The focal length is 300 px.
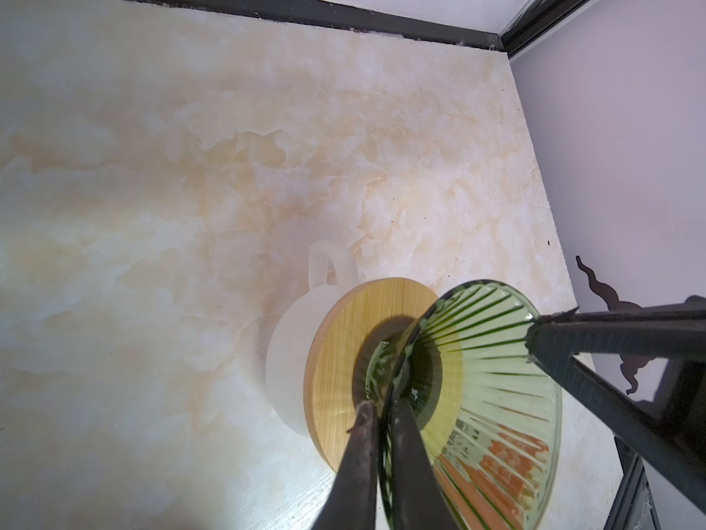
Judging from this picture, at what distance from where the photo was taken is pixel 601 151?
43.0cm

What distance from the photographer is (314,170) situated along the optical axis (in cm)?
25.5

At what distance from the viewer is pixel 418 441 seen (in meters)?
0.074

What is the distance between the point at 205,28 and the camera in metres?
0.223

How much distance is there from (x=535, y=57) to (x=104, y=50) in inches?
22.95

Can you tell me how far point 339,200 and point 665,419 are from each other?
235 millimetres

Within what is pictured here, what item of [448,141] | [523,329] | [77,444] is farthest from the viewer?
[448,141]

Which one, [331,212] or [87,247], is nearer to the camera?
[87,247]

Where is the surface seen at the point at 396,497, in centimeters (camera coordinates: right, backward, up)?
(1.0, -6.3, -4.5)

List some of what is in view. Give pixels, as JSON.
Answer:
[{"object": "green dripper", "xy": [494, 349]}]

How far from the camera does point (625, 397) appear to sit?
115 mm

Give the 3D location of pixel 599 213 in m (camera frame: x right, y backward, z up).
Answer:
(0.421, -0.457, 0.082)

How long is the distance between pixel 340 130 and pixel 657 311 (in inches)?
9.87

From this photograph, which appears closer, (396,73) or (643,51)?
(396,73)

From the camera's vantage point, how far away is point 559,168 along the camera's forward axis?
0.485 meters

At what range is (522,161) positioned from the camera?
0.424 metres

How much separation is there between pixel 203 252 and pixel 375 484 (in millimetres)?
186

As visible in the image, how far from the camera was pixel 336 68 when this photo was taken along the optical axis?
27.5cm
